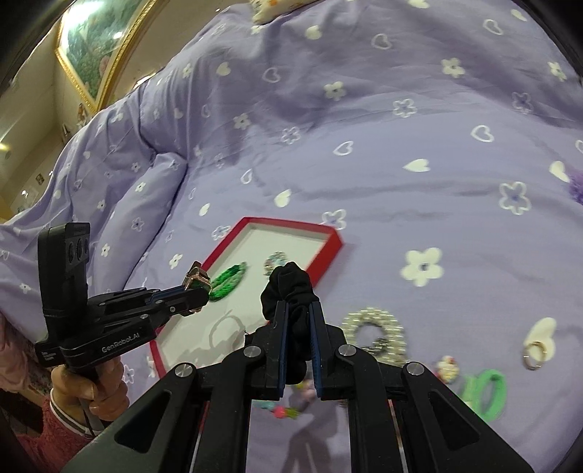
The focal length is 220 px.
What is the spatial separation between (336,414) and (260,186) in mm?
421

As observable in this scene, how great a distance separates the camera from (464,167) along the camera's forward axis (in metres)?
0.21

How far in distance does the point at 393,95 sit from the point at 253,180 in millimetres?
344

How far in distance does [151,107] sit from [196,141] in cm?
27.9

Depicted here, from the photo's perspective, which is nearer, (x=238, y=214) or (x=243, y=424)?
(x=243, y=424)

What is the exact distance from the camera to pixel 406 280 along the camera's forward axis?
0.636 ft

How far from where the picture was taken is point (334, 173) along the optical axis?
1.125 ft

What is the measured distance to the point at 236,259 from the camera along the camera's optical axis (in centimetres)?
36.5

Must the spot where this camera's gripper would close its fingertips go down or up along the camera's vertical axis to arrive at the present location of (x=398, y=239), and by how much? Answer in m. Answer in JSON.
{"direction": "up", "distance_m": 0.047}

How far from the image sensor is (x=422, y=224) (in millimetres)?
216

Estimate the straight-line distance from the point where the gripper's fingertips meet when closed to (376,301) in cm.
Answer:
10.2

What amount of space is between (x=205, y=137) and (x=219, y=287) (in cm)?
47.7

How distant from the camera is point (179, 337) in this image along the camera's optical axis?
30.5 centimetres

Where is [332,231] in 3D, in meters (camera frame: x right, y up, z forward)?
(0.041, 0.019, 0.249)

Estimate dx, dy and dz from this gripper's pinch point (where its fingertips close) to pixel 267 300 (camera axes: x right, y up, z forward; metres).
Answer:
(-0.020, 0.002, 0.017)

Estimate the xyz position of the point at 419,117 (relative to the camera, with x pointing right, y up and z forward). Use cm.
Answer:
(20.9, 22.4, 29.1)

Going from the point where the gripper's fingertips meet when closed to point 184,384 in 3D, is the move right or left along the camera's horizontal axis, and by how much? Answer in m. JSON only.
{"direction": "left", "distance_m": 0.037}

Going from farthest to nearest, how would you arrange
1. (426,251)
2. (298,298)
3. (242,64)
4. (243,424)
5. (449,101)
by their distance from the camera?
(242,64) → (449,101) → (426,251) → (298,298) → (243,424)

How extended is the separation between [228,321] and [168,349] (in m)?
0.14

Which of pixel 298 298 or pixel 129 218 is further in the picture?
pixel 129 218

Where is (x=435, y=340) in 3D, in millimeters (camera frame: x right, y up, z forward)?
(113, -74, 146)

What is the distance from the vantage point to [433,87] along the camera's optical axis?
265mm

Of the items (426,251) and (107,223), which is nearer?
(426,251)

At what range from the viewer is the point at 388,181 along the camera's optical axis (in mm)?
273

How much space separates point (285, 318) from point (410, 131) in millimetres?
349

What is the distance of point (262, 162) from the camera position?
463 millimetres

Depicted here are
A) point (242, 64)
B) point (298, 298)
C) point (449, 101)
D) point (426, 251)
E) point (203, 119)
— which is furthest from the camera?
point (203, 119)
